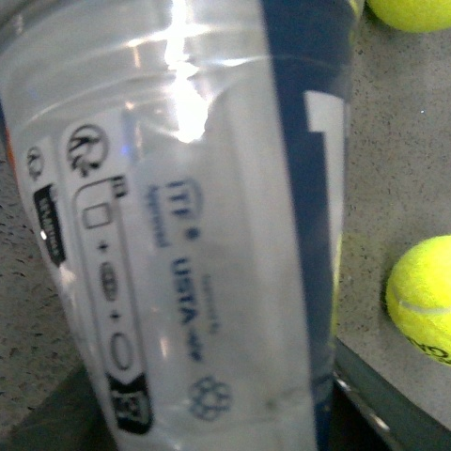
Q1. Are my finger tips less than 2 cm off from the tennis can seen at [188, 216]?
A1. No.

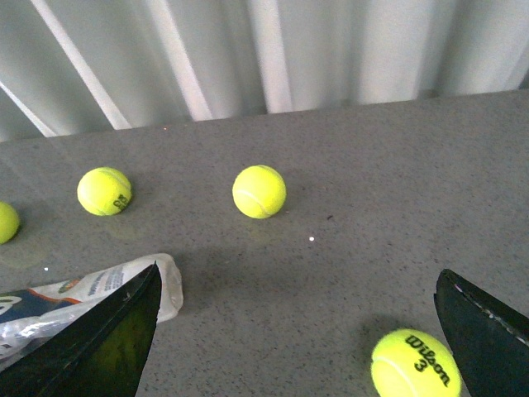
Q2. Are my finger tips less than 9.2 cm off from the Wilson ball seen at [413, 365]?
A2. No.

